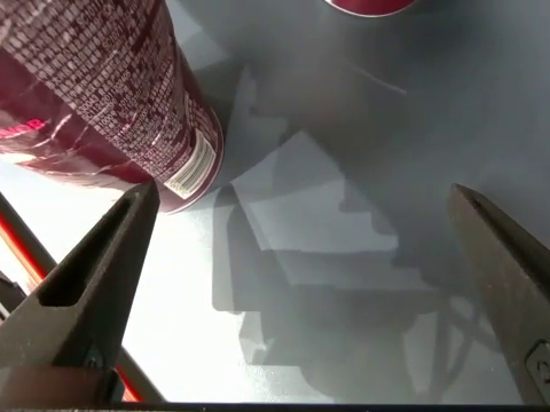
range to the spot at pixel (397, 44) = 0.21 m.
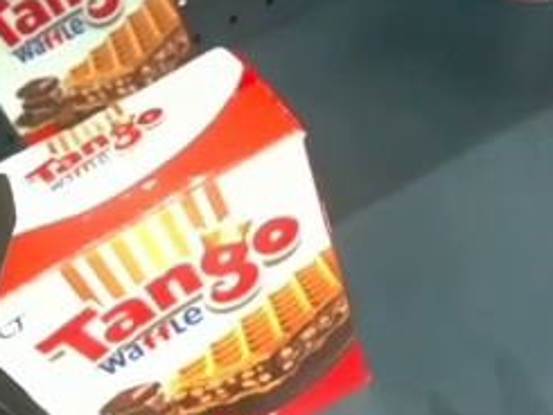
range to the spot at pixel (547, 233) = 0.32 m.
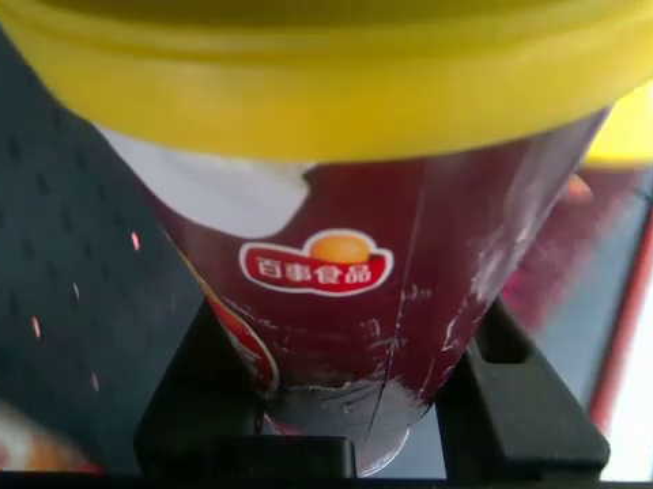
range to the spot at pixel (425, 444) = 0.29 m.
